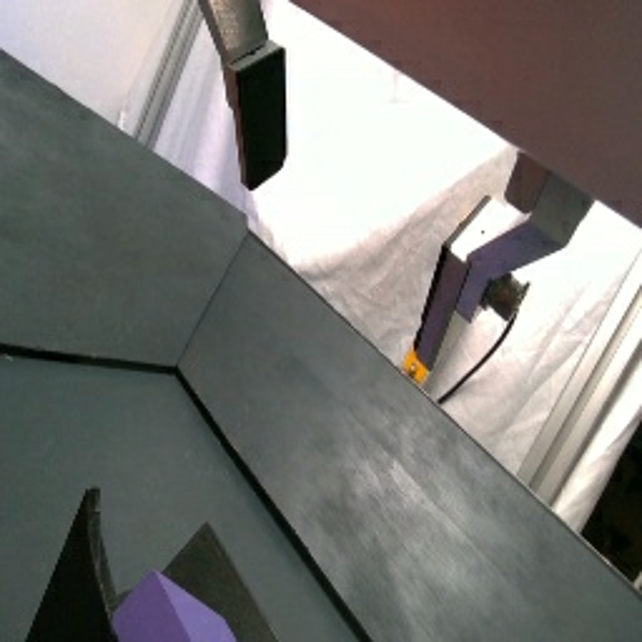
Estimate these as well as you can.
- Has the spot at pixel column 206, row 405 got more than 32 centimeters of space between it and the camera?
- Yes
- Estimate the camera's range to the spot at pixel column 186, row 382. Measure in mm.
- About 478 millimeters.
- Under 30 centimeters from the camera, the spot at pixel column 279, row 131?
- Yes
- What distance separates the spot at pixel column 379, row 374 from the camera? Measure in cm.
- Estimated at 48.1 centimeters.
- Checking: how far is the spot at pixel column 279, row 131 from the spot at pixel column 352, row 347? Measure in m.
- About 0.386 meters.
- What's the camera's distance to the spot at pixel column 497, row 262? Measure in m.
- Depth: 0.095 meters.
